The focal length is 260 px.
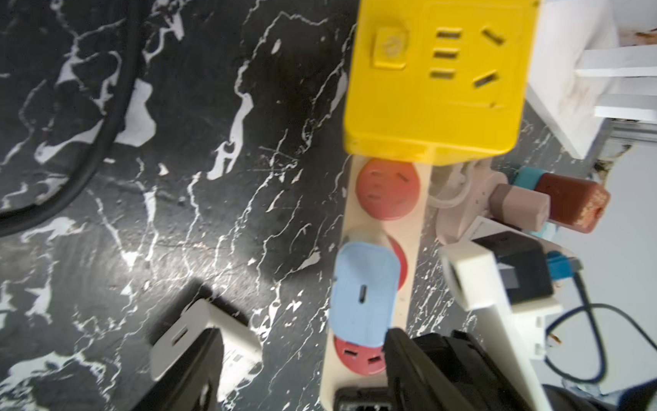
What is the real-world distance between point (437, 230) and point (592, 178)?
2.160ft

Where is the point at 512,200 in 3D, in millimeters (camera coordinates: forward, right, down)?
(285, 188, -5)

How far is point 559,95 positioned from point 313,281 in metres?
0.394

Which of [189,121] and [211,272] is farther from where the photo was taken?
[211,272]

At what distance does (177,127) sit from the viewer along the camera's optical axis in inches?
5.16

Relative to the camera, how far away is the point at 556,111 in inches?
14.87

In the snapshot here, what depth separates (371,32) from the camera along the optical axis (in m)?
0.089

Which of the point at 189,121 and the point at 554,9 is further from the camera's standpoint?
the point at 554,9

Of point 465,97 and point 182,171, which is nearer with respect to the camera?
point 465,97

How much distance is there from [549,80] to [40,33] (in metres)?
0.457

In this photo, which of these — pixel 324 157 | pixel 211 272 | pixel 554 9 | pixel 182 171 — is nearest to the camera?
pixel 182 171

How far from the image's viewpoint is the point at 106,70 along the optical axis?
0.107m

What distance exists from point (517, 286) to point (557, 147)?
1.514 ft

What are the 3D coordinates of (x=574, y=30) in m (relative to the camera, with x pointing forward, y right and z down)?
(0.324, 0.286, -0.192)

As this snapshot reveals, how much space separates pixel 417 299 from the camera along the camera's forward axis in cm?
35.5

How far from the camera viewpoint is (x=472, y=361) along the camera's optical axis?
179 mm

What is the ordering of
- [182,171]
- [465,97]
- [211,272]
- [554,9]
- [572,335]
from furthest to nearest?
[572,335] → [554,9] → [211,272] → [182,171] → [465,97]

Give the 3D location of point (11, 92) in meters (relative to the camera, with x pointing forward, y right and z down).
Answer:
(0.092, -0.130, -0.043)

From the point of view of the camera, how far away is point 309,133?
18.0 cm

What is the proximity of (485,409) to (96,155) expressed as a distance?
0.227m

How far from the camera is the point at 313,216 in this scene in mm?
208

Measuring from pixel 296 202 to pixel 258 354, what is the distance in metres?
0.107

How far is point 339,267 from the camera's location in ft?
0.399
